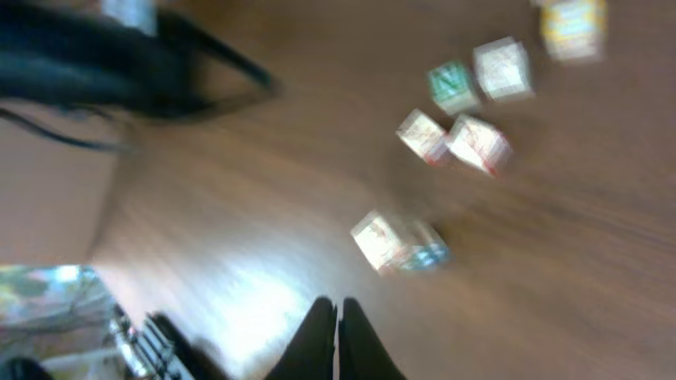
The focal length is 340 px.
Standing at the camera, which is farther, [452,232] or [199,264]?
[199,264]

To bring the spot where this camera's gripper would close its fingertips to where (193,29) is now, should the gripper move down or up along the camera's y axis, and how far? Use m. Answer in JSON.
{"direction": "up", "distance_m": 0.132}

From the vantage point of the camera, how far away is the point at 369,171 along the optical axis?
1.216 feet

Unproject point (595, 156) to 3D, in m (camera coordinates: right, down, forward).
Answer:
(0.194, -0.024, 0.253)

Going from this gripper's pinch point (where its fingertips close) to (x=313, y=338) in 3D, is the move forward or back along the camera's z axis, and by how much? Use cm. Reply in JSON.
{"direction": "back", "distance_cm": 2.6}

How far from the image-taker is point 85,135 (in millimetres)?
710

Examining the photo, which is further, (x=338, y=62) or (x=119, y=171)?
(x=119, y=171)

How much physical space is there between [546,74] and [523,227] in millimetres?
129

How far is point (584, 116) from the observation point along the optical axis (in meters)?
0.262

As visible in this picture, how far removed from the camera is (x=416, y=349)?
30.6 cm

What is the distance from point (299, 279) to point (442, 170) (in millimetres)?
204

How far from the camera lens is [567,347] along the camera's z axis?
24.2cm

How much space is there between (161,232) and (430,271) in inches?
19.64

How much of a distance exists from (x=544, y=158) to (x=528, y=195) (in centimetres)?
3.2

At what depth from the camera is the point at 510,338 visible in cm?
26.4

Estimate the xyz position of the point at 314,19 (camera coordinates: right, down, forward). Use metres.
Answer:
(-0.029, -0.234, 0.472)

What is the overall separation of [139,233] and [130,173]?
153 millimetres

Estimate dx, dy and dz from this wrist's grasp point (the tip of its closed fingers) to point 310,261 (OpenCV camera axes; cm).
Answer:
(-2.9, 4.9, 30.2)

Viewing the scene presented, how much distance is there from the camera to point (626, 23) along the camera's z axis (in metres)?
0.257

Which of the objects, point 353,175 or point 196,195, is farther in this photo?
point 196,195

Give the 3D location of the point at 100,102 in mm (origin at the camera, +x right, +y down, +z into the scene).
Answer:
(-142, -52, 207)

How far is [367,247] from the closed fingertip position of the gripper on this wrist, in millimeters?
172

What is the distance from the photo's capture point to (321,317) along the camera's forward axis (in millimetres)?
80

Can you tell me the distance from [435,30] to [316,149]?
18.6 centimetres

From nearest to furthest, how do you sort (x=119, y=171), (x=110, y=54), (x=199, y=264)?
(x=110, y=54)
(x=199, y=264)
(x=119, y=171)

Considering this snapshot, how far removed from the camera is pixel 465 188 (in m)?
0.306

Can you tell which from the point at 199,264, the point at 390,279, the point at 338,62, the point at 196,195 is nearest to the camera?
the point at 390,279
